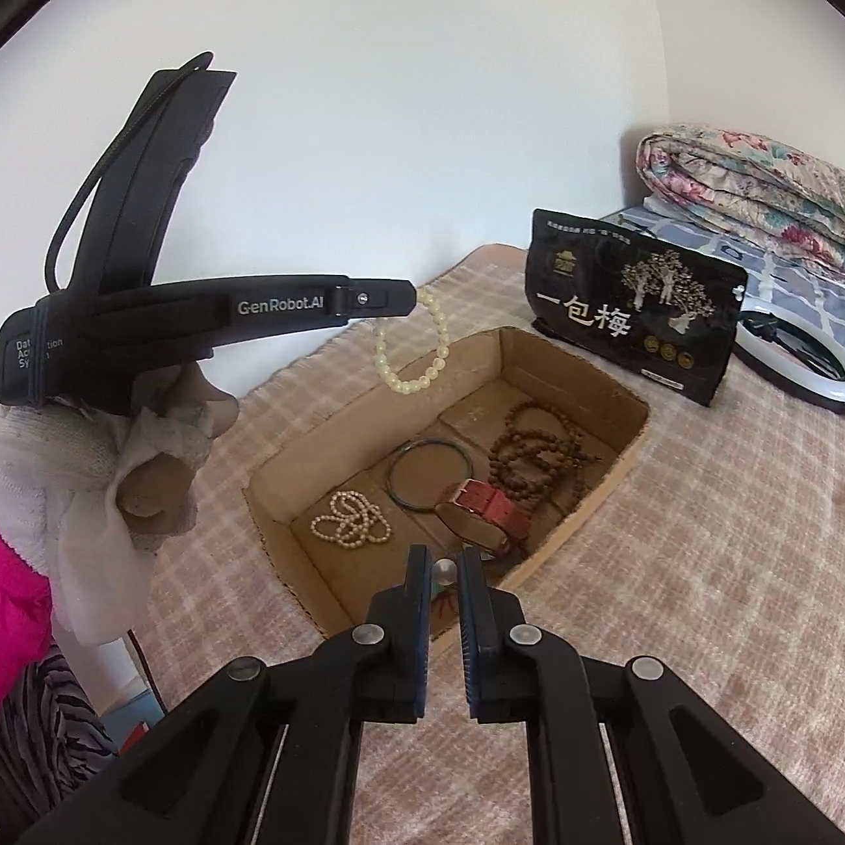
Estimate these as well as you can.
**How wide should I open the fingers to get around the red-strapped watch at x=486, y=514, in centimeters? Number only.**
5.2

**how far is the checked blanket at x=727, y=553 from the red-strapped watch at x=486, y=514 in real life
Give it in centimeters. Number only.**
19.2

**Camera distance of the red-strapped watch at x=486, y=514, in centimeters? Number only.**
22.6

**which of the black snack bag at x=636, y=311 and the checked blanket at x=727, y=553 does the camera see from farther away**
black snack bag

